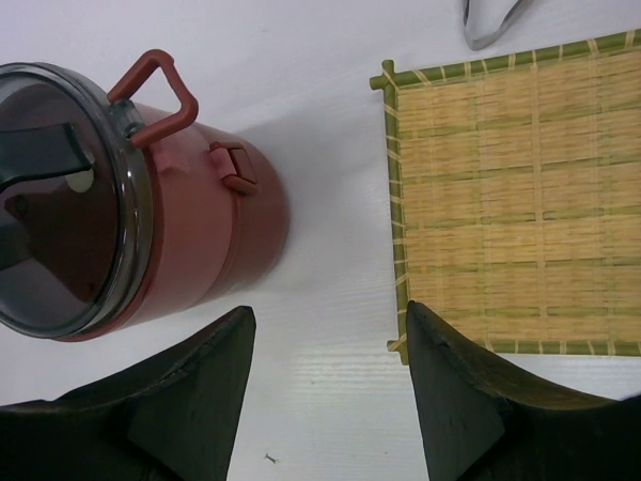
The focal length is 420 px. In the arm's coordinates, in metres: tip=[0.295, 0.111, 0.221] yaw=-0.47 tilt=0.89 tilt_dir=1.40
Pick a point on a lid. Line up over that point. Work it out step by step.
Lid: pixel (75, 186)
Where the gripper would land: (420, 276)
Offset right in the picture ≈ -0.140 m
Offset up in the picture ≈ 0.055 m
Picture right, in the arm's axes = (cos(yaw), sin(yaw)) = (cos(-0.47), sin(-0.47)) = (0.892, -0.453)
Picture up, in the arm's axes = (-sin(yaw), cos(yaw)) = (0.453, 0.892)
Move = offset right × picture right + offset up × picture up = -0.140 × (0.892, -0.453) + 0.055 × (0.453, 0.892) = (-0.100, 0.112) m
New position = tip + move = (0.295, 0.111) + (-0.100, 0.112) = (0.195, 0.223) m
Distance to move = √((-0.100)² + 0.112²) = 0.150 m
Already lined up (within 0.02 m)? 0.150 ≥ 0.02, so no
